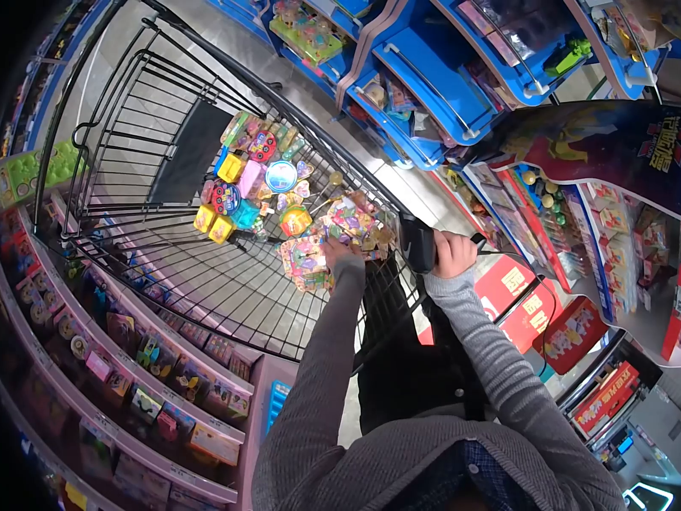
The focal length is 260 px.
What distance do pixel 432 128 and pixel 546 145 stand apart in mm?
396

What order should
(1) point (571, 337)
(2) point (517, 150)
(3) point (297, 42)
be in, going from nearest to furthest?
(2) point (517, 150) < (3) point (297, 42) < (1) point (571, 337)

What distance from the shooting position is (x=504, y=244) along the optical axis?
1.128m

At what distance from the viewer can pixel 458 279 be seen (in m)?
0.387

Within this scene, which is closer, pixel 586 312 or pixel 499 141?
pixel 499 141

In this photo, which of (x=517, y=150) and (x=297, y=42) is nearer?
(x=517, y=150)

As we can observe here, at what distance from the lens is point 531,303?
146.9 centimetres

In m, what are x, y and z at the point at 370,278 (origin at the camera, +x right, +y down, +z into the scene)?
(0.085, 0.066, 0.741)

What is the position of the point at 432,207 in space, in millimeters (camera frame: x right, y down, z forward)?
(461, -245, 1254)

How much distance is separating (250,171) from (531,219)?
79.0 cm

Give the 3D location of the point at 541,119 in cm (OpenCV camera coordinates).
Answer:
(50.1, -36.1, 46.0)

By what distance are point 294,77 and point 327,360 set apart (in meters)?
1.137

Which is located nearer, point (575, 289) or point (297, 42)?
point (297, 42)

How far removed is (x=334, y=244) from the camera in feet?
2.147

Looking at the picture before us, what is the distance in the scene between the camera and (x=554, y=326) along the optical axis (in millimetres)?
744

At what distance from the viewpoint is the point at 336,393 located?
0.301 metres

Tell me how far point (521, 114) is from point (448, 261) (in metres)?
0.605

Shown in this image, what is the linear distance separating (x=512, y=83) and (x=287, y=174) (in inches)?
22.84

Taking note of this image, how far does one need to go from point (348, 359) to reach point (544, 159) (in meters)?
0.543

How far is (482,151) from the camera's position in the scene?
2.061 ft

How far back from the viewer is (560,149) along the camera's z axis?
1.161 ft

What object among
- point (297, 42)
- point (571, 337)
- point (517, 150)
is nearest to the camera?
point (517, 150)

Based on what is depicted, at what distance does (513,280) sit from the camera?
1.388m
